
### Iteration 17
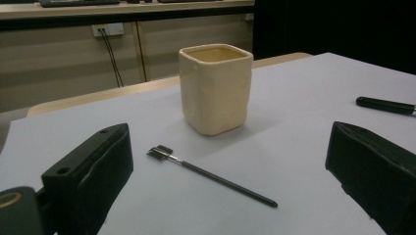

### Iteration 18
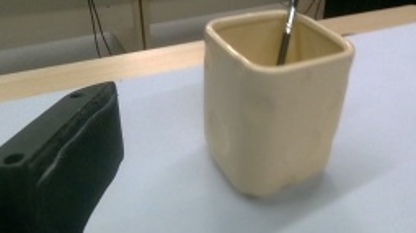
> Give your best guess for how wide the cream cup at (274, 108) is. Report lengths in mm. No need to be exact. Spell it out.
ninety-five millimetres
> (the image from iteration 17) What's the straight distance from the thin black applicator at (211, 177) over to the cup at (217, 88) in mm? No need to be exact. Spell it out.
one hundred five millimetres
